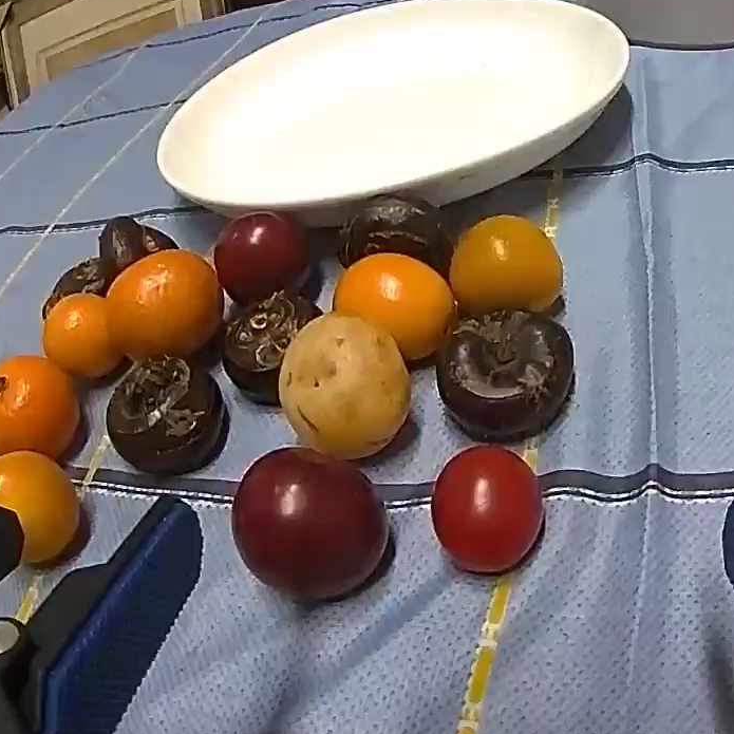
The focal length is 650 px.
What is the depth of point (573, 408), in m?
0.20
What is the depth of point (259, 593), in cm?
16.5
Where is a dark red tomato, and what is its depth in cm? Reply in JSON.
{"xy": [309, 534], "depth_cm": 14.5}
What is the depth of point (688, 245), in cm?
24.2
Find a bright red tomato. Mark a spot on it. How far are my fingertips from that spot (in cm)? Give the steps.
Where the fingertips would meet: pixel (470, 496), depth ~ 12.9 cm
Bright red tomato: pixel (486, 508), depth ~ 15.1 cm
Ahead = object depth - fingertip depth = 15.1 - 12.9 = 2.2 cm
Right of the fingertips ~ 0.4 cm
Down from the fingertips ~ 0.9 cm
Total distance = sqrt(ahead**2 + right**2 + down**2) = sqrt(2.2**2 + 0.4**2 + 0.9**2) = 2.4 cm
